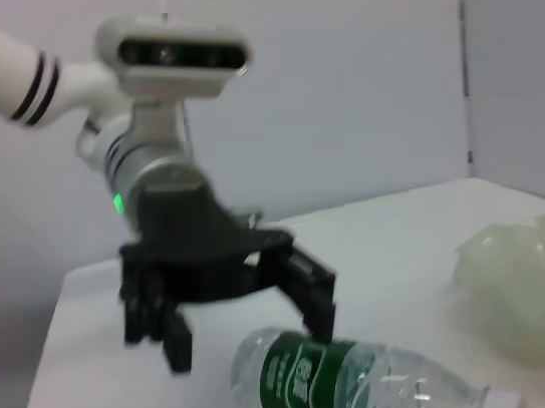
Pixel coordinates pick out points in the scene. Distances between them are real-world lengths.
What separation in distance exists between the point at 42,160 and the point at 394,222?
0.462 meters

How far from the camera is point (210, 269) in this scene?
286mm

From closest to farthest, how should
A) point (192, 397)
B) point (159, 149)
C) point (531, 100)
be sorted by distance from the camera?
1. point (159, 149)
2. point (192, 397)
3. point (531, 100)

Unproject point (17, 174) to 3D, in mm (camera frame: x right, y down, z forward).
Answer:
(-327, -37, 795)

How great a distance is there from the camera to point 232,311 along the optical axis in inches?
23.40

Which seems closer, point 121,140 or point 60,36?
point 121,140

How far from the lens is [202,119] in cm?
83.7

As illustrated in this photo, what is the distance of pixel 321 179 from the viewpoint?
88.7 centimetres

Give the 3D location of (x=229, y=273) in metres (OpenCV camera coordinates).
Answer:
(-0.021, 0.033, 0.292)

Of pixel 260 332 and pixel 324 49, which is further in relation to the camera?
pixel 324 49

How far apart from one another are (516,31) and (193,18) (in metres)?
0.407

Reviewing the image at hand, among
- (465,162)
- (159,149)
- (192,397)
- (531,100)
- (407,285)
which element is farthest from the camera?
(465,162)

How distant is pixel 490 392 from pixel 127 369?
30.9 centimetres

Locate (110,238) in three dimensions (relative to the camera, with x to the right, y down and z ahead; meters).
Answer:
(-0.223, 0.047, 0.846)

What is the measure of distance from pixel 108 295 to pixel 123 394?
228 millimetres

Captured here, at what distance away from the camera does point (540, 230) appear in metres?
0.535

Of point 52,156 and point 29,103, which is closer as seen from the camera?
point 29,103

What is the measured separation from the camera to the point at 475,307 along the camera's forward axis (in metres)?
0.518

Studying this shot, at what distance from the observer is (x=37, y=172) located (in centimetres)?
80.2

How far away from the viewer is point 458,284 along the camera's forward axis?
0.448 metres

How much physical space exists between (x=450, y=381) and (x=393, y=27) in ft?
2.019

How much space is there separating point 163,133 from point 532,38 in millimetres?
519

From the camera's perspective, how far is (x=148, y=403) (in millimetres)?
463
